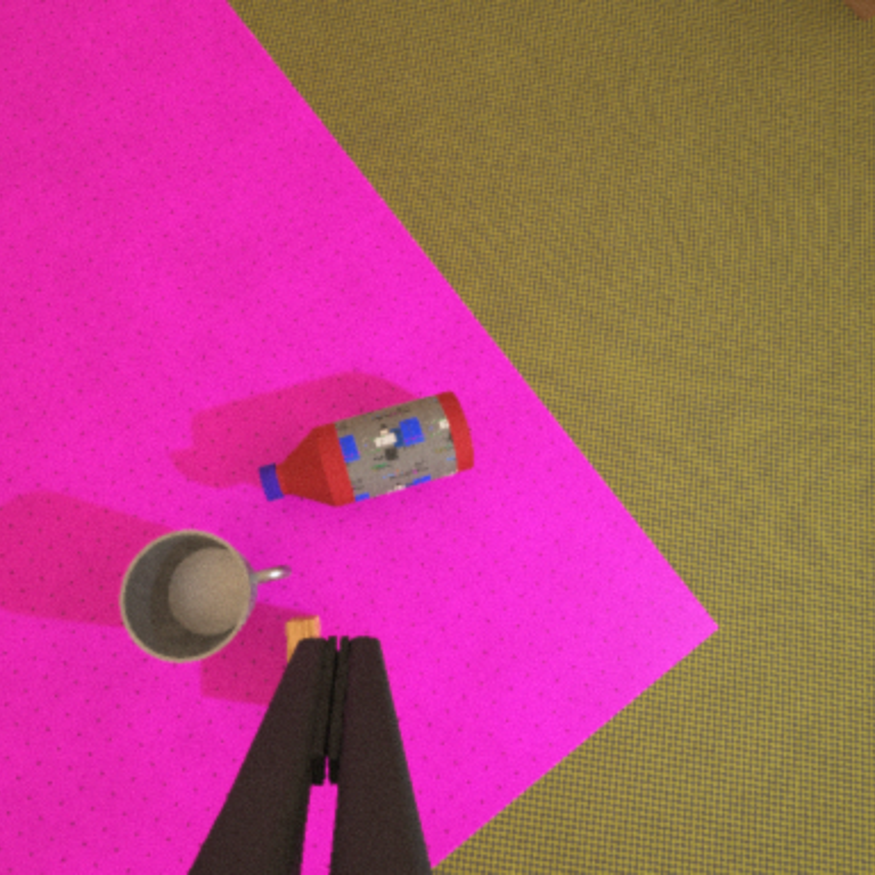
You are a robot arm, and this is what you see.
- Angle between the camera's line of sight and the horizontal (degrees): 76°
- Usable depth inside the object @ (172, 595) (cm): 7.1 cm
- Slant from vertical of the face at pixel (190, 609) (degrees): 89°
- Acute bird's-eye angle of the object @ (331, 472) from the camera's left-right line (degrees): 17°
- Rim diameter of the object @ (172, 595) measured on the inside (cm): 8.6 cm
